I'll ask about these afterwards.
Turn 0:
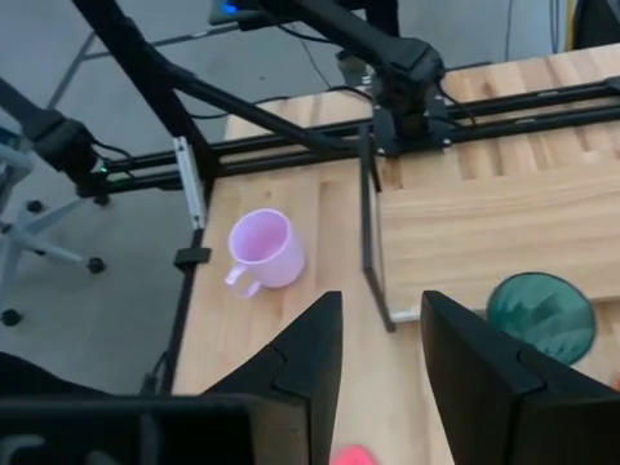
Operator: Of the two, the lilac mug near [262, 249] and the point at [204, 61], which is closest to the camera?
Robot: the lilac mug near [262, 249]
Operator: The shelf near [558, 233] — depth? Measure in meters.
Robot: 0.50 meters
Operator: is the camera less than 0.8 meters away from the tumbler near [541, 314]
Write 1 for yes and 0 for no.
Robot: 1
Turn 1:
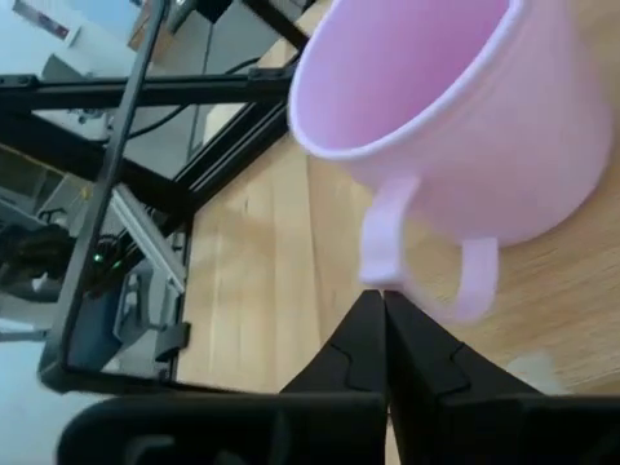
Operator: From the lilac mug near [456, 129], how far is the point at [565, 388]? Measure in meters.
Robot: 0.10 meters
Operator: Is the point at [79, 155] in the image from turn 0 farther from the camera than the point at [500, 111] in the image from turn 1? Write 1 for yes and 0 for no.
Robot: 1
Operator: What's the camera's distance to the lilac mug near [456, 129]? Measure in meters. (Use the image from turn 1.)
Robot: 0.11 meters
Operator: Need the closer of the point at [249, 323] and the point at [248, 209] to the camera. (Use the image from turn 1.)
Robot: the point at [249, 323]
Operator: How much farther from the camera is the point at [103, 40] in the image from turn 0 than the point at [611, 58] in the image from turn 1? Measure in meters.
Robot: 0.39 meters
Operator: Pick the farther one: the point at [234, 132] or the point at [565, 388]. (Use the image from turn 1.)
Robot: the point at [234, 132]
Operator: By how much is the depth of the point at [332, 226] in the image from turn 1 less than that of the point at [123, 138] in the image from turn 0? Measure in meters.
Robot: 2.04 meters
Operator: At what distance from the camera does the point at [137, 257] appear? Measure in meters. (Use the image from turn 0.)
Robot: 1.83 meters
